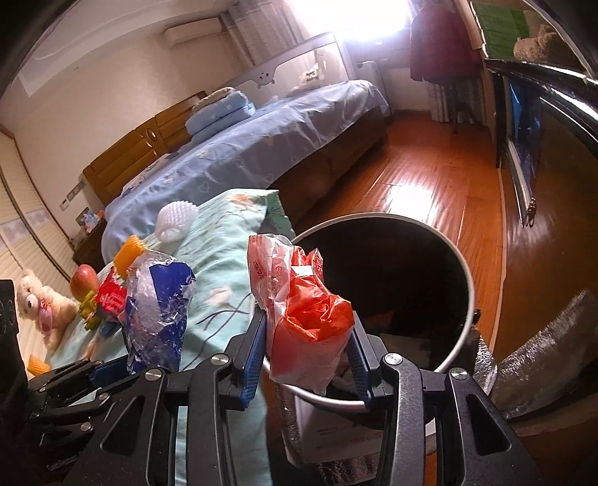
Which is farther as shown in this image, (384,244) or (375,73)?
(375,73)

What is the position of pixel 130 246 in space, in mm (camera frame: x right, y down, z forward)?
(-297, -16, 315)

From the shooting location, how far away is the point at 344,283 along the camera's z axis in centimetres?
29.9

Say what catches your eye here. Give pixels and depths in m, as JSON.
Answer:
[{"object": "orange wrapper", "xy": [299, 310], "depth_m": 0.096}, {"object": "floor", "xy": [430, 194], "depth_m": 0.949}, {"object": "trash bin", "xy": [461, 277], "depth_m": 0.162}]

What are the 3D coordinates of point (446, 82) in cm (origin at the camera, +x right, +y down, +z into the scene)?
(118.7, -145.2, 122.3)

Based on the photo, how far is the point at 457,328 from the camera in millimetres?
141

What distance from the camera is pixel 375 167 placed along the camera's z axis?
4.190 feet

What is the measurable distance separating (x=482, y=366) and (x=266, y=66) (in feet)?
8.008

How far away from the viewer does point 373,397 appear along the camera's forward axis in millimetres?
63

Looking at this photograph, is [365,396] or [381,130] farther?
[381,130]

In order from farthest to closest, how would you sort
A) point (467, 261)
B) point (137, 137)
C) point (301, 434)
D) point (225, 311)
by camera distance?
point (137, 137), point (467, 261), point (301, 434), point (225, 311)

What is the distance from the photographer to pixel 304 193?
1002mm

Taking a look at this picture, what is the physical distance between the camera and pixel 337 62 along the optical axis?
126.0cm

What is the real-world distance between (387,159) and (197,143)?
1.455 meters

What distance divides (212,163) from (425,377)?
0.767 meters

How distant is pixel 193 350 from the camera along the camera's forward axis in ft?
0.553

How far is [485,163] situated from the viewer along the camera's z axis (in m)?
0.971

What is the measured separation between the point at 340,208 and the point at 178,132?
7.532 ft
